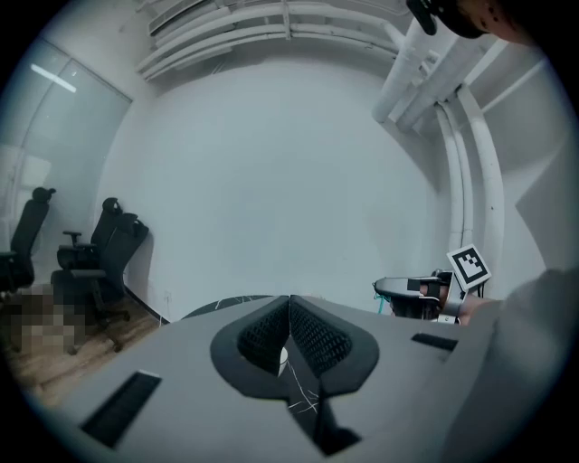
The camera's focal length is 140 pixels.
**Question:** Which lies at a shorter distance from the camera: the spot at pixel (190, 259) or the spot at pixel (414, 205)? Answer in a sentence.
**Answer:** The spot at pixel (414, 205) is closest.

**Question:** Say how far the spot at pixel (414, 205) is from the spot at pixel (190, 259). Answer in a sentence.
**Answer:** It comes to 166.4 centimeters.

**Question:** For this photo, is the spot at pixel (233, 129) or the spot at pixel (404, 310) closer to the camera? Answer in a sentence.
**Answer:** The nearer one is the spot at pixel (404, 310).

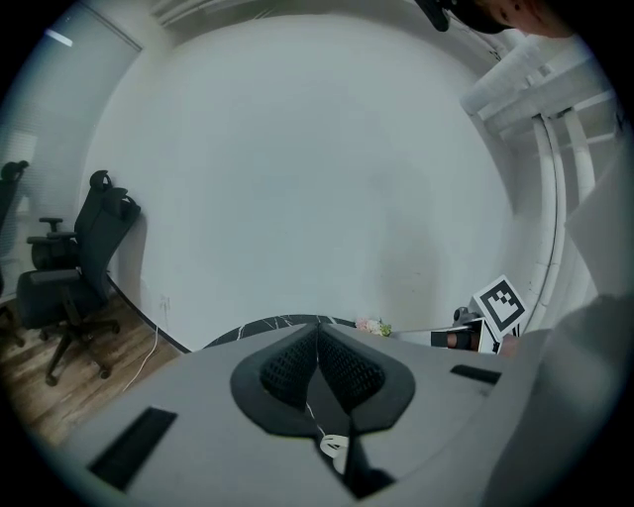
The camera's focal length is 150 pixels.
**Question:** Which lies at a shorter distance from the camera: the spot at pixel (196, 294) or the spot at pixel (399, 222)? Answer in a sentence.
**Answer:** The spot at pixel (399, 222) is closest.

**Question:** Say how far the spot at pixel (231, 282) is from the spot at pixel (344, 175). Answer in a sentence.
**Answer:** It comes to 68.9 centimeters.

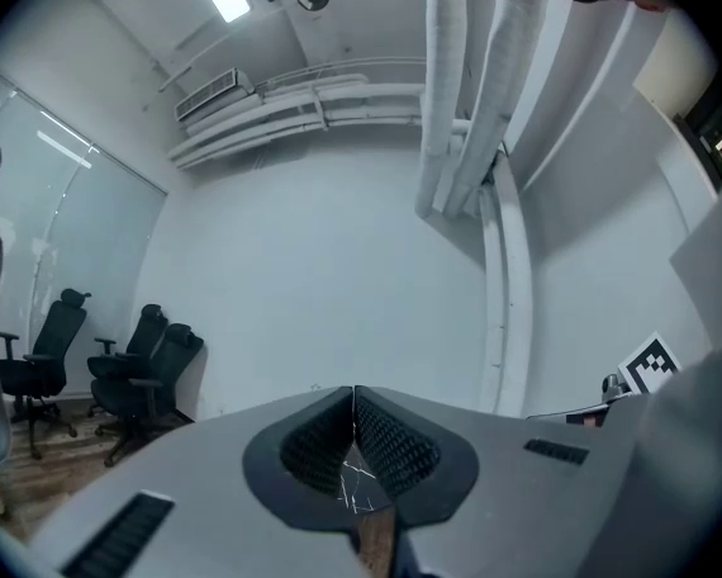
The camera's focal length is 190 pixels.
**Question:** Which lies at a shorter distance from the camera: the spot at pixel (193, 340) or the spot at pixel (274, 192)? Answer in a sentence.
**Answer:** The spot at pixel (193, 340) is closest.

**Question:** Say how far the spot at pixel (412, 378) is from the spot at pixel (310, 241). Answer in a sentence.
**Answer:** It comes to 125.0 centimeters.

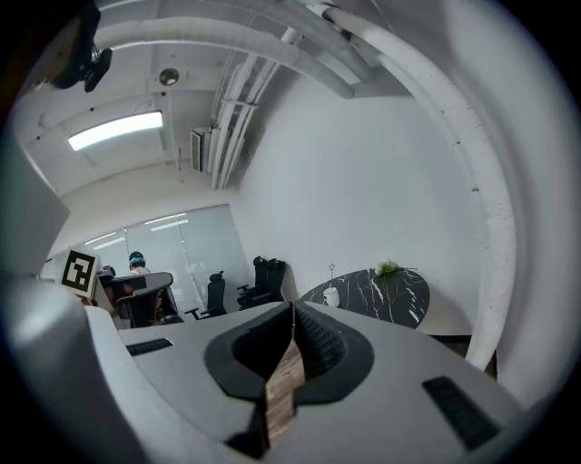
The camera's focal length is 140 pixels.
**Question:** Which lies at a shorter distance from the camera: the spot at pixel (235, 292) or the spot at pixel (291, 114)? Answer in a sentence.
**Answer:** The spot at pixel (291, 114) is closest.

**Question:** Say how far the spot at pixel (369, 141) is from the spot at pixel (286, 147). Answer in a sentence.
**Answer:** It comes to 104.9 centimeters.

